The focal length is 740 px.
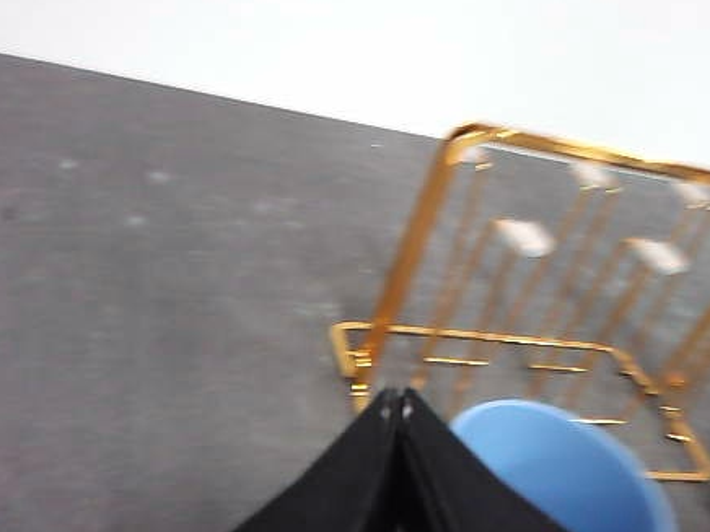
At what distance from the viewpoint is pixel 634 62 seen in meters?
0.837

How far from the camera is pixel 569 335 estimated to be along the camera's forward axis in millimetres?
556

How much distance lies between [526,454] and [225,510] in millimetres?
139

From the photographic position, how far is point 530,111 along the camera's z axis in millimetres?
849

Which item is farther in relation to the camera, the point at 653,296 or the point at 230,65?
the point at 230,65

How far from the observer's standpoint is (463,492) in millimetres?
91

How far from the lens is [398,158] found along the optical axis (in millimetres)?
756

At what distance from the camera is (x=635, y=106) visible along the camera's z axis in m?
0.873

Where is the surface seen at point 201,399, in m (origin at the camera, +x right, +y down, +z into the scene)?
(-0.080, 0.070, 0.392)

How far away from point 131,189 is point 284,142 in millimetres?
191

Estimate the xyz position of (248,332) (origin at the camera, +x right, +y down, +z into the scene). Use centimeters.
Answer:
(-6.4, 4.0, 44.9)

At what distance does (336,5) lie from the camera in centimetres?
73.3

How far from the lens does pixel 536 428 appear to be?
0.288 metres

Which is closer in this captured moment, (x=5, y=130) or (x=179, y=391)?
(x=179, y=391)

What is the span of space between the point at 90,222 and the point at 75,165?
0.080 m

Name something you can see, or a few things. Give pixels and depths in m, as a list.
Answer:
- rack [417, 239]: 0.386 m

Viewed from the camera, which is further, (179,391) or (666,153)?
(666,153)

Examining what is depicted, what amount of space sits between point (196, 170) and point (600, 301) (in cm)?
35.3
